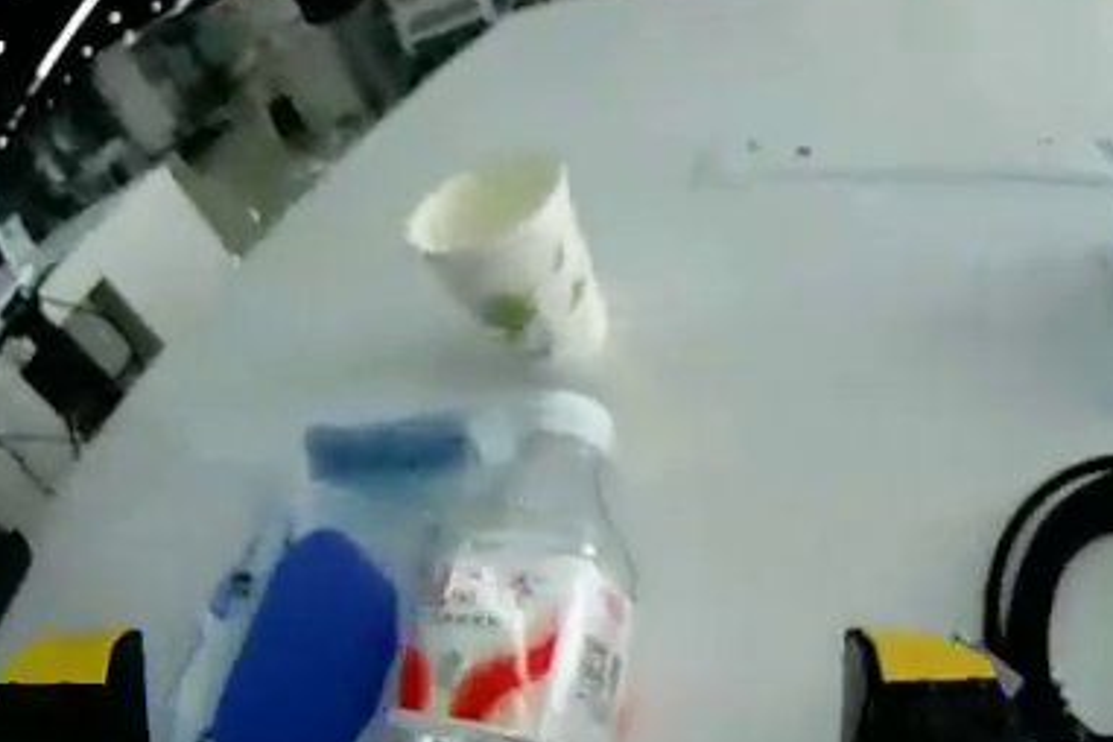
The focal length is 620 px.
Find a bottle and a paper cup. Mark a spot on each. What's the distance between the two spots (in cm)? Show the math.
Bottle: pixel (538, 571), depth ≈ 14.8 cm
Paper cup: pixel (486, 246), depth ≈ 21.9 cm
Offset in the image plane ≈ 9.5 cm
Depth offset = 21.9 - 14.8 = 7.1 cm
Distance = √(offset in the image plane² + depth offset²) = √(9.5² + 7.1²) = 11.9 cm
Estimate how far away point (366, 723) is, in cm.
17.8
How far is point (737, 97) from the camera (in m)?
0.383
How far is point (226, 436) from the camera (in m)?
0.360
